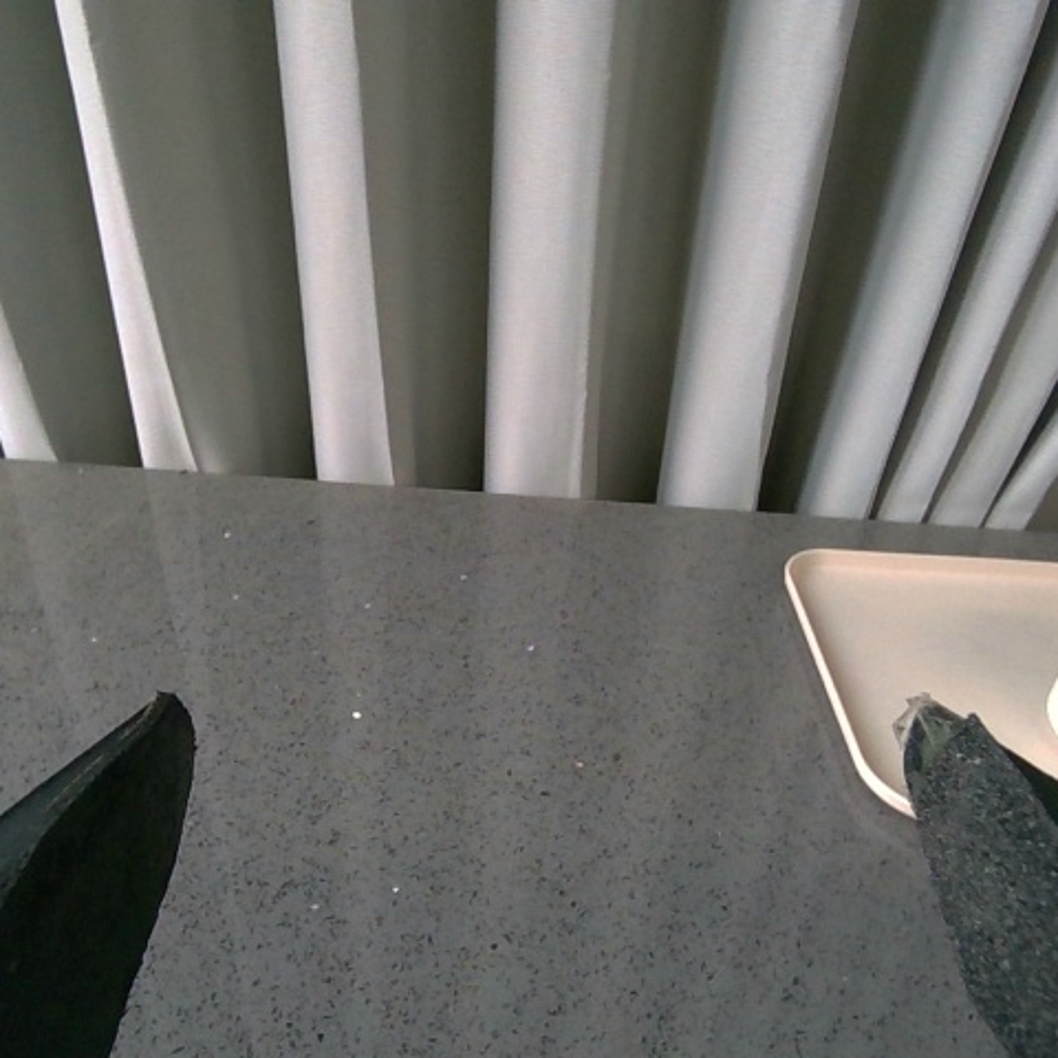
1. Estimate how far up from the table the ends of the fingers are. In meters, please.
0.242
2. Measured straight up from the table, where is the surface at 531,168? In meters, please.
0.234
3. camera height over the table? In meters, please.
0.313
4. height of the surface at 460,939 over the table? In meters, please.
0.000
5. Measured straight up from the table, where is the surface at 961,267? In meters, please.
0.185
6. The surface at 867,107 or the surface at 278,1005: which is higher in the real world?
surface at 867,107
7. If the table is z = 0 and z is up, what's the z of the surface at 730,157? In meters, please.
0.243
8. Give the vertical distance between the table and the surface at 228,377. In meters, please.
0.076
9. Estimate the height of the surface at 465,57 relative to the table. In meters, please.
0.291
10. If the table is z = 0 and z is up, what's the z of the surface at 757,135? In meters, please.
0.256
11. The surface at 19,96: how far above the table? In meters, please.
0.265
